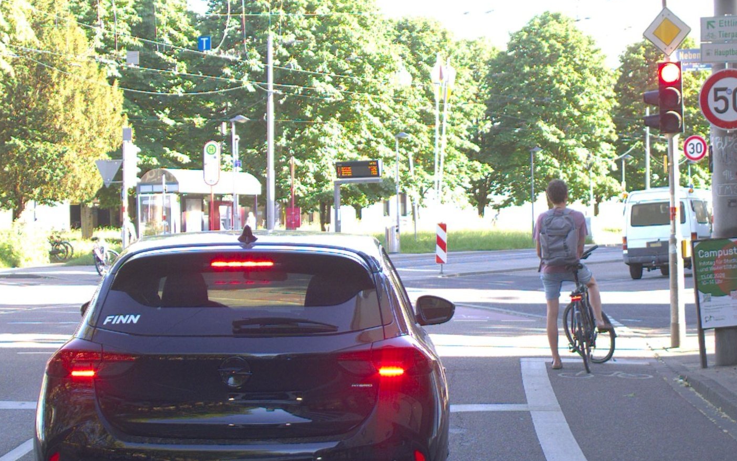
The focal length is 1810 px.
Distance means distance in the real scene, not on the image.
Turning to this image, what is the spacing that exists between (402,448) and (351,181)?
69.8m

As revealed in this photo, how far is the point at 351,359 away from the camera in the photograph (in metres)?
6.97

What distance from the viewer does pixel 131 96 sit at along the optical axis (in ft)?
212

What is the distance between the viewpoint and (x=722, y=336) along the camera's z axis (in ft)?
74.1

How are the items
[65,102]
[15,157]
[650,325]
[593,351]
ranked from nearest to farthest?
[593,351] → [650,325] → [15,157] → [65,102]

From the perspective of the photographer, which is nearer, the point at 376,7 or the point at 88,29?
the point at 88,29

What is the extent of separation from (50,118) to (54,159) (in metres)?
1.49

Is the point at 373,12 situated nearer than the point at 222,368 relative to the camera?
No

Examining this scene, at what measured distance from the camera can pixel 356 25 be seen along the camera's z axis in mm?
74783

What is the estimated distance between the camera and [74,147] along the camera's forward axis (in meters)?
62.8

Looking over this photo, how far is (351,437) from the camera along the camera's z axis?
693cm

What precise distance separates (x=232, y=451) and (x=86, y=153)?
57.5 meters

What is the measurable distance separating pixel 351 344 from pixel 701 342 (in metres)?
14.9

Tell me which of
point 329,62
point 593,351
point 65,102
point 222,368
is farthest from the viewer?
point 329,62

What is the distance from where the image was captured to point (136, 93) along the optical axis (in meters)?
64.7

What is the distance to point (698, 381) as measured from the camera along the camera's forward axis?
16701 millimetres

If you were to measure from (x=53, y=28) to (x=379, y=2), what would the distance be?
16.4 metres

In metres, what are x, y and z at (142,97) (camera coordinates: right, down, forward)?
(-9.40, -5.48, 75.20)

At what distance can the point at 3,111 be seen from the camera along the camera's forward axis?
55.6 metres

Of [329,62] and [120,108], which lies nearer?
[120,108]

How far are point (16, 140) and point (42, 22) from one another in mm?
7052

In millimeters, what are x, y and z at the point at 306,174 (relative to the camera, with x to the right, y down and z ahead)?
(-2618, -2317, 76102)

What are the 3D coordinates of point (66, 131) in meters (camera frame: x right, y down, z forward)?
(-10.61, -3.47, 63.39)
